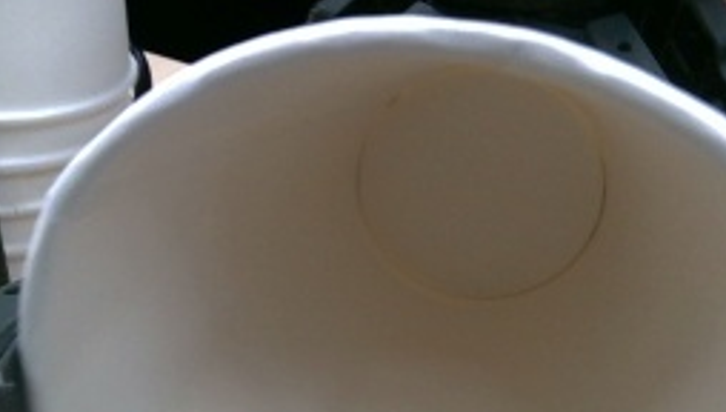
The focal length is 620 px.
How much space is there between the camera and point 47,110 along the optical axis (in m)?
0.165

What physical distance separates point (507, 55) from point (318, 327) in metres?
0.079

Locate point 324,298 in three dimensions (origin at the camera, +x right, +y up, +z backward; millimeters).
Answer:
(-8, -19, -127)

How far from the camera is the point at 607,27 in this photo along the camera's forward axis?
16.0cm

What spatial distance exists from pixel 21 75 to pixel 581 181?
14.1cm

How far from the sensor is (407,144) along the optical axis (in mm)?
146

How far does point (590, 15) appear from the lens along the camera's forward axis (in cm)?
16.4

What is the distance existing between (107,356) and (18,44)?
0.118 metres

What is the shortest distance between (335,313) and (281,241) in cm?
1.9

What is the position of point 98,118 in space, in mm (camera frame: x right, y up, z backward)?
(-79, 26, -181)

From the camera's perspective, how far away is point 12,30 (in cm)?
15.2

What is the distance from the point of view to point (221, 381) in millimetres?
86

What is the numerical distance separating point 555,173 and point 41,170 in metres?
0.137

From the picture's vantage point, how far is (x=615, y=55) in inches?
6.10

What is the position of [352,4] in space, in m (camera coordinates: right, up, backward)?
(-0.003, 0.055, -0.173)

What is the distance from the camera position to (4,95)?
15.6 cm

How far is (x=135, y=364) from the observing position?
74mm
